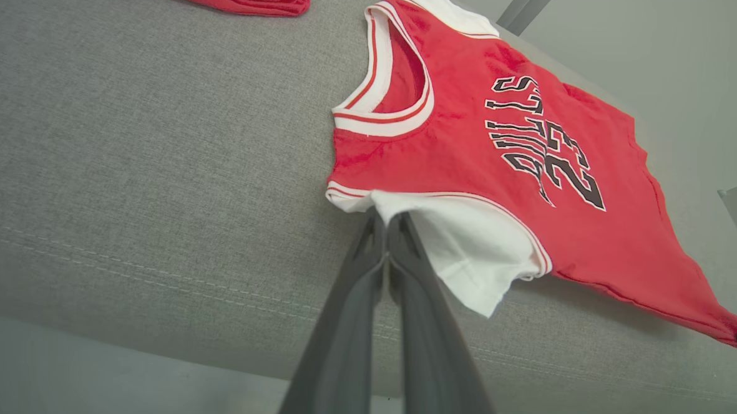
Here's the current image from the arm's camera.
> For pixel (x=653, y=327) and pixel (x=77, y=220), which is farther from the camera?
Pixel (x=653, y=327).
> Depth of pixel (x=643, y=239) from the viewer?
31.1 centimetres.
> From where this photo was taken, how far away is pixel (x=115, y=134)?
18.3 centimetres.
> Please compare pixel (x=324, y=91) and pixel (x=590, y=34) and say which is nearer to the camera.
Pixel (x=324, y=91).
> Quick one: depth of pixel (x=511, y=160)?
27.8 centimetres.
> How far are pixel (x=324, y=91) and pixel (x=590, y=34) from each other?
80.2 centimetres.
